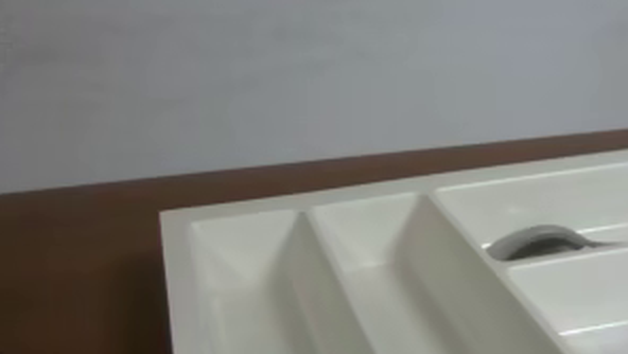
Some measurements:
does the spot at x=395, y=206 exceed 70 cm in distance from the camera no
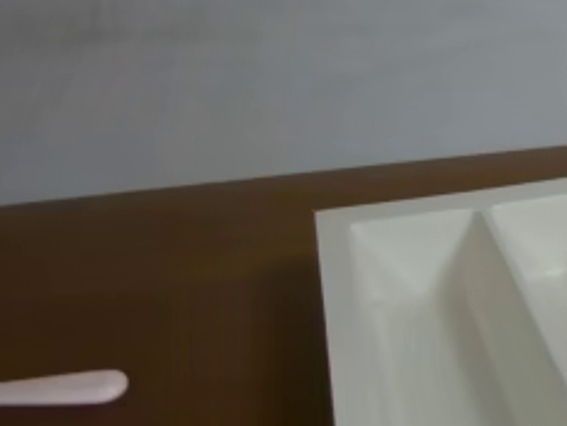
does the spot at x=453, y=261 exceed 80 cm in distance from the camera no
